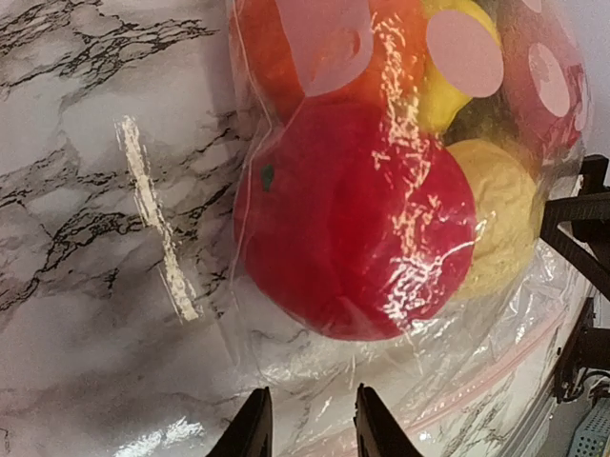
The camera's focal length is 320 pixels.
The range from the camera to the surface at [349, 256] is 8.0 cm.
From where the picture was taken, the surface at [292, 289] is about 9.2 cm away.
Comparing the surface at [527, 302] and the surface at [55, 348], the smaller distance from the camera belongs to the surface at [55, 348].
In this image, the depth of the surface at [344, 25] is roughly 7.4 cm.
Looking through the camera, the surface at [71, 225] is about 9.3 cm away.
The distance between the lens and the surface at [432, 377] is 17.9 cm.
